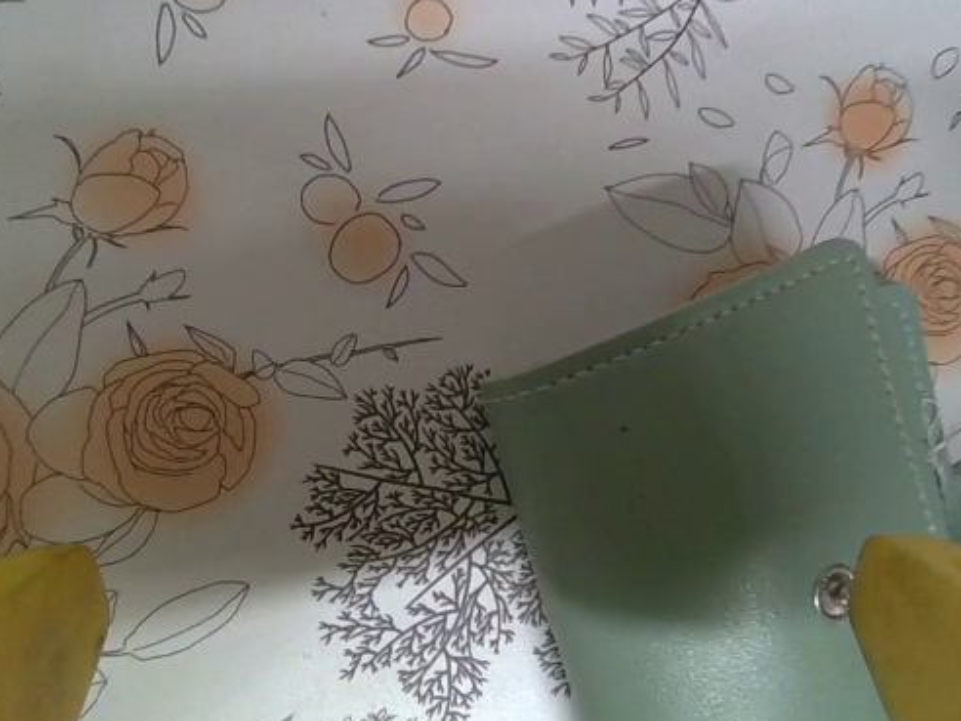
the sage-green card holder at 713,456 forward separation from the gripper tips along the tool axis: 25 millimeters.
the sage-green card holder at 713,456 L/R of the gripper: Right.
